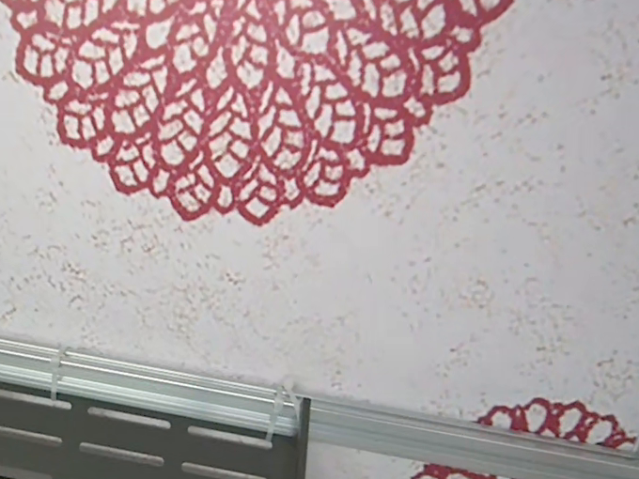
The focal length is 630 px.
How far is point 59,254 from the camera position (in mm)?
524

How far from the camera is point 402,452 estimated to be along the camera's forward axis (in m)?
0.554

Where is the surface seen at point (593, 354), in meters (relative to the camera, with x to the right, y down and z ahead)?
(0.218, 0.095, 0.586)

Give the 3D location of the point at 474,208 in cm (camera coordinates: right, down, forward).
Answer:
(11.4, -1.8, 55.1)

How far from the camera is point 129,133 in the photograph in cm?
50.9

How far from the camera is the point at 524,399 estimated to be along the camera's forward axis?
589 mm

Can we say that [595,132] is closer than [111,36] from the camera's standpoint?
No

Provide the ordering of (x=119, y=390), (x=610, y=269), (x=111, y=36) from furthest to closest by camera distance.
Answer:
1. (x=610, y=269)
2. (x=119, y=390)
3. (x=111, y=36)

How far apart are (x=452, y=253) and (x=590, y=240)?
0.102 meters

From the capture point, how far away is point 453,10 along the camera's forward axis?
20.42 inches

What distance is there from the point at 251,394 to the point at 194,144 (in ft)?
0.669

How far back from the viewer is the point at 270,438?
0.540 m

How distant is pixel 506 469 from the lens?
1.852ft

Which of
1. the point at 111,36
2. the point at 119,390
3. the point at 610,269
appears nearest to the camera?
the point at 111,36

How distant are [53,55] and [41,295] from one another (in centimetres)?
18.8

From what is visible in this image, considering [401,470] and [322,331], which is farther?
[401,470]

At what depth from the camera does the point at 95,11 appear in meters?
0.488

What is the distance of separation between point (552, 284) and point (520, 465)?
0.143 m

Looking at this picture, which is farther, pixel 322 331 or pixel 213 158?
pixel 322 331

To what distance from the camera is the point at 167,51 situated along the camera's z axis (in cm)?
50.0

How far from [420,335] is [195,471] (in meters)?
0.220

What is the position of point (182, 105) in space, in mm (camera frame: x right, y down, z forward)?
(-111, -98, 510)

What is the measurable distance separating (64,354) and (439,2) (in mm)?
391
